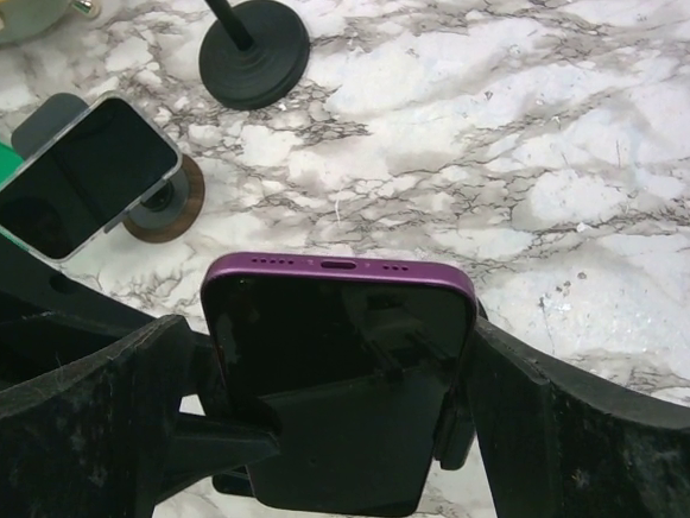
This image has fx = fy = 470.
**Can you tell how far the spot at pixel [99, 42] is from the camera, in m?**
Its depth is about 0.517 metres.

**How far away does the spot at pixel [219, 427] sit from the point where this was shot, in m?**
Roughly 0.149 metres from the viewpoint.

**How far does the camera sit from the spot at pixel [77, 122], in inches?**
Around 13.4 inches.

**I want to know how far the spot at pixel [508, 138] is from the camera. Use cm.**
That's 38.1 centimetres.

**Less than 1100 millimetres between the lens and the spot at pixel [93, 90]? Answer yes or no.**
yes

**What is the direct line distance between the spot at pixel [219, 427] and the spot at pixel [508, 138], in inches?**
Close to 12.9 inches.

